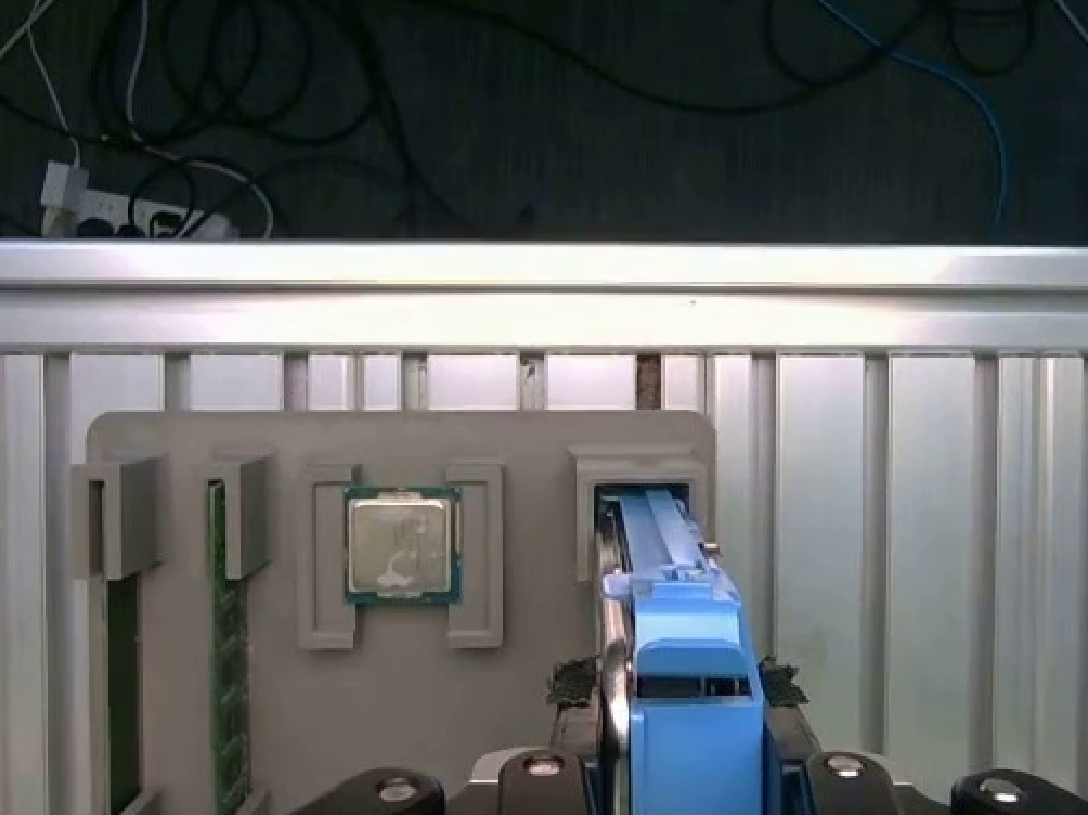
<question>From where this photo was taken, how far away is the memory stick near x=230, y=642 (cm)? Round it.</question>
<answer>27 cm</answer>
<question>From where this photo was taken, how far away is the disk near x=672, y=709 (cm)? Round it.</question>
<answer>13 cm</answer>
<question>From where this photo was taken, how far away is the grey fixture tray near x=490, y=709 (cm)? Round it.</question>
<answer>28 cm</answer>
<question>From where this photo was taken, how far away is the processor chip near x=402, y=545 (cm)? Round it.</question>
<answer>27 cm</answer>
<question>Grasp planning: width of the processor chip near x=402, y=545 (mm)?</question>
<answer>35 mm</answer>
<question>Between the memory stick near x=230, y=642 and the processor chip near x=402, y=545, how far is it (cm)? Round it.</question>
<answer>6 cm</answer>
